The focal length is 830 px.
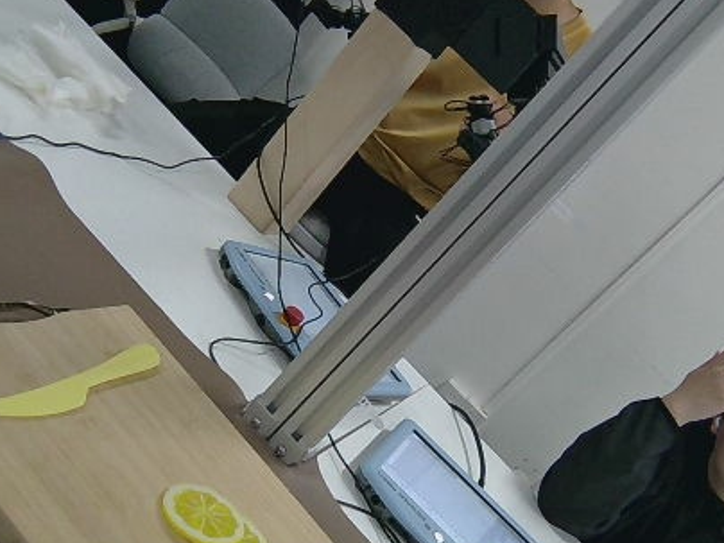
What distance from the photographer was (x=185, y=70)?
97.51 inches

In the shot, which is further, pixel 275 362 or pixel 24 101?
pixel 24 101

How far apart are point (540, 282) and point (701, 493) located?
1202mm

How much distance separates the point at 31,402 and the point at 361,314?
0.834 ft

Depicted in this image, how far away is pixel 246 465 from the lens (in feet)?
2.083

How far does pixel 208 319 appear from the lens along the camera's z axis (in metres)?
1.040

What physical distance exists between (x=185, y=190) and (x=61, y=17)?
476 mm

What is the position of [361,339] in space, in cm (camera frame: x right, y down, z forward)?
(-0.1, 5.5, 66.4)

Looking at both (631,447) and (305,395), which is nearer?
(305,395)

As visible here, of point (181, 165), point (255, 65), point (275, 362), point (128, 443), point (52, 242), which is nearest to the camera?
point (128, 443)

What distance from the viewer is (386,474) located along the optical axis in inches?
38.87

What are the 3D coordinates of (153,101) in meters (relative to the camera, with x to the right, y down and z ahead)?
(-0.377, -0.306, 1.528)

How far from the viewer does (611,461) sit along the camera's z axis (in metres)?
1.249

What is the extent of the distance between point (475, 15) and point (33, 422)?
3.099ft

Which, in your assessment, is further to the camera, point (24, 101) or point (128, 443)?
point (24, 101)

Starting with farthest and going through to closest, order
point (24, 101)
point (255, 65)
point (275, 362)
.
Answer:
point (255, 65)
point (24, 101)
point (275, 362)

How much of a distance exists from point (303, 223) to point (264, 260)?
44.7 centimetres

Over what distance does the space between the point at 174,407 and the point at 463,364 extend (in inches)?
80.66

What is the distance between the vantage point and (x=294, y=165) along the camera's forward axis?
4.494ft

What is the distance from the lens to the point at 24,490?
47.0 centimetres

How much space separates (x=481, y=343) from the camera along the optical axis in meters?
2.591

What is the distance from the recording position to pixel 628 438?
1251 mm

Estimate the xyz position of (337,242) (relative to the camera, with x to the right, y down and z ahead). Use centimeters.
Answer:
(-4.8, -5.7, 166.8)
